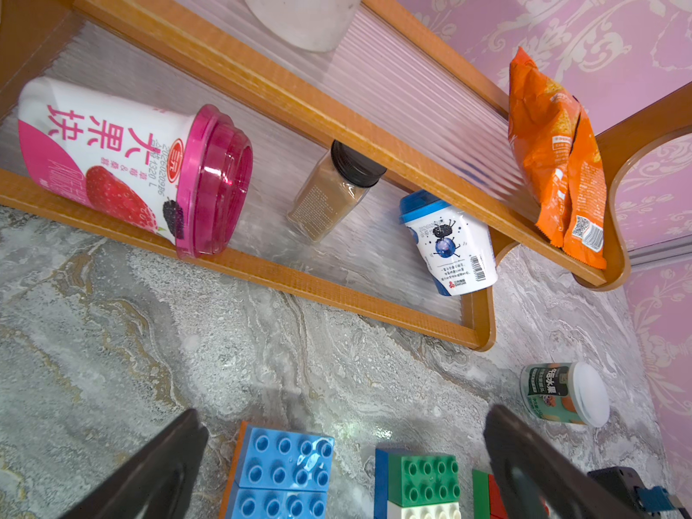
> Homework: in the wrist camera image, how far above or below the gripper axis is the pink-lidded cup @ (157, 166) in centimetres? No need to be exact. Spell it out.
five centimetres up
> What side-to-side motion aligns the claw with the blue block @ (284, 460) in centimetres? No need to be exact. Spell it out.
four centimetres left
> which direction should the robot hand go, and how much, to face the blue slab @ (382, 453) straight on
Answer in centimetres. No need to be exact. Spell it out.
three centimetres right; eighteen centimetres down
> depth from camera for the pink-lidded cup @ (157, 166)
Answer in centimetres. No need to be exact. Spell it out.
seventeen centimetres
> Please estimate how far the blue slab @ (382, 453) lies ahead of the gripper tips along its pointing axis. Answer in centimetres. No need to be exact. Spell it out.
ten centimetres
